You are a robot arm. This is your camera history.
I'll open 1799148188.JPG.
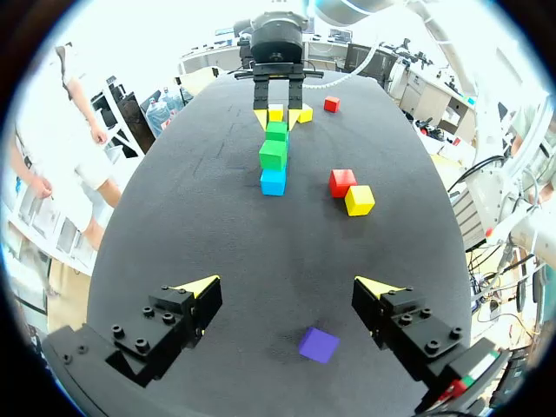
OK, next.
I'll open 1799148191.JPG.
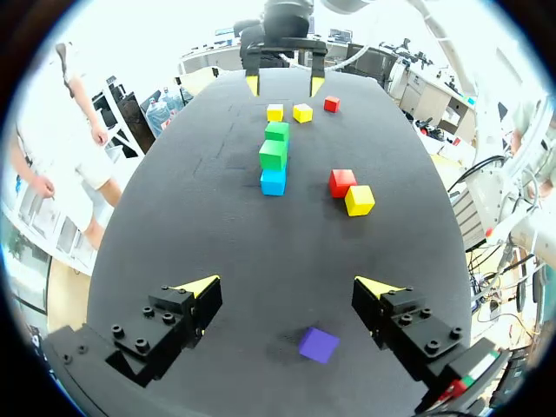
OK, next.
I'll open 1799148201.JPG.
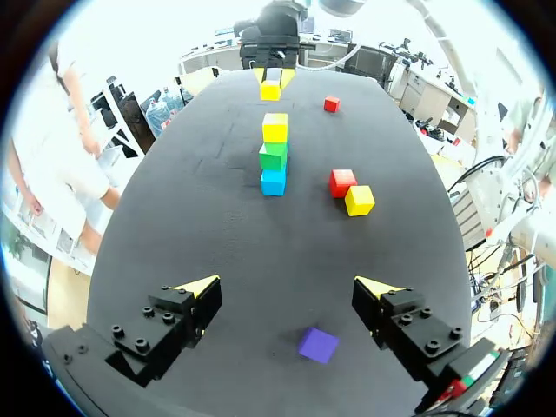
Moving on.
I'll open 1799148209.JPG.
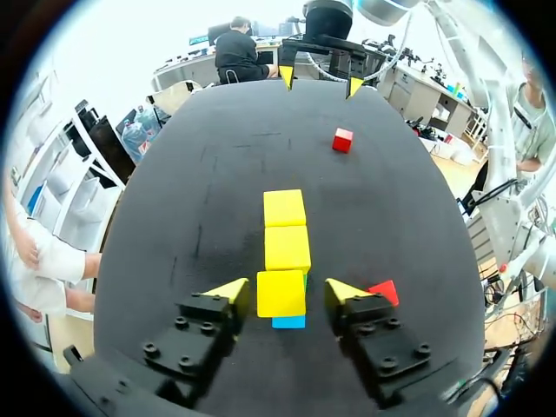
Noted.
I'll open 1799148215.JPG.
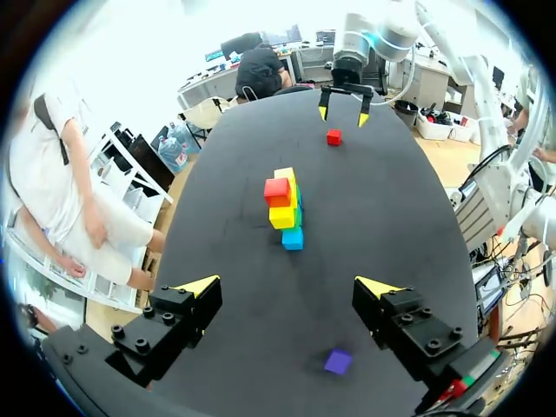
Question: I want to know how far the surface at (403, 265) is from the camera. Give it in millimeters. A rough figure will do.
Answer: about 252 millimeters

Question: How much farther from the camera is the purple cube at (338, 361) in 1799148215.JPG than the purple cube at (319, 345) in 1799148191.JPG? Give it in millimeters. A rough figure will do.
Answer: 39 millimeters

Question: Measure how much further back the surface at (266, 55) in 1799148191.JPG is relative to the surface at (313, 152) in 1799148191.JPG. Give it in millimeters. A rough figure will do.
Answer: about 1021 millimeters

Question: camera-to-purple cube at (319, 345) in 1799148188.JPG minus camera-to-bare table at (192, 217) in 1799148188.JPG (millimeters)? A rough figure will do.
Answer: about -106 millimeters

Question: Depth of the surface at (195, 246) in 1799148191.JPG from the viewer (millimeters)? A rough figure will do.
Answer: about 223 millimeters

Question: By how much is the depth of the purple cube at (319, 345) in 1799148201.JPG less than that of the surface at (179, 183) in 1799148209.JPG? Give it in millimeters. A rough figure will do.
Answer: 134 millimeters

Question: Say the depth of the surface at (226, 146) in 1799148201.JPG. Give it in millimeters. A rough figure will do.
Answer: about 324 millimeters

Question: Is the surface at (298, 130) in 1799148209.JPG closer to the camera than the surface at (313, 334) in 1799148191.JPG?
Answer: no

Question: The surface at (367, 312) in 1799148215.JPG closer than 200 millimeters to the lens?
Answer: yes

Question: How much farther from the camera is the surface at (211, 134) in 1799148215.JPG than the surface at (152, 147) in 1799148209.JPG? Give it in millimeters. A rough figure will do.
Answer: 287 millimeters

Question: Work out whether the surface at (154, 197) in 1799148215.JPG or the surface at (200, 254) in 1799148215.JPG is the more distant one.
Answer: the surface at (154, 197) in 1799148215.JPG

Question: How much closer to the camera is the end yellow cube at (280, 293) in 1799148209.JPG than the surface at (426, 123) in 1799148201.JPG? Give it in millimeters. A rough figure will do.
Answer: 1239 millimeters

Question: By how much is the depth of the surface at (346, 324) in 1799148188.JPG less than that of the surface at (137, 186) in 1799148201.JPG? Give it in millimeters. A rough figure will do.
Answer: 109 millimeters

